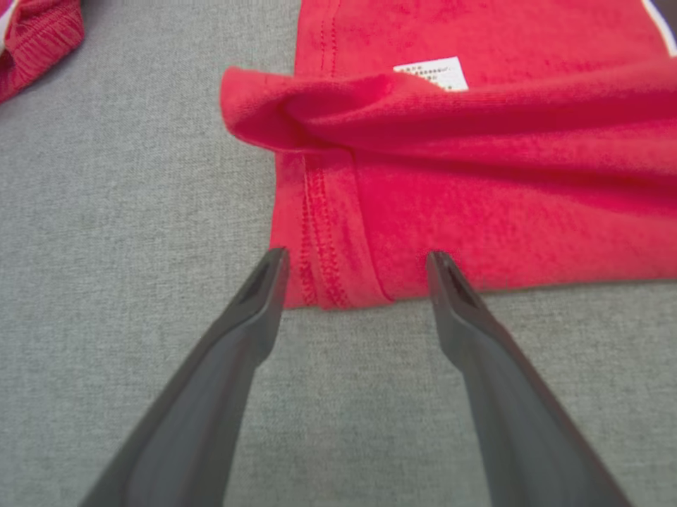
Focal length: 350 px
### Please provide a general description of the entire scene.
Two dark gripper fingers extend from the bottom of the view towards a piece of red fabric with stitched seams and a small white label. The fabric lies partly folded on a grey, textile-like surface. Another piece of red material with some white is visible in the upper left corner.

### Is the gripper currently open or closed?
It is open.

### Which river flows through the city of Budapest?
The Danube.

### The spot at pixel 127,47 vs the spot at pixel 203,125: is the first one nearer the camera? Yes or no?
no

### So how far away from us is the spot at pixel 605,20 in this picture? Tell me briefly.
Looks like 4.9 inches.

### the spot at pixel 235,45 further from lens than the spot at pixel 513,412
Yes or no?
yes

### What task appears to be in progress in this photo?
Folding or handling fabric.

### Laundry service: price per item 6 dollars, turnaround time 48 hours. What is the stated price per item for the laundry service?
The stated price per item is 6 dollars.

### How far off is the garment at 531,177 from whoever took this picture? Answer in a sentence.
The camera is 4.5 inches from the garment at 531,177.

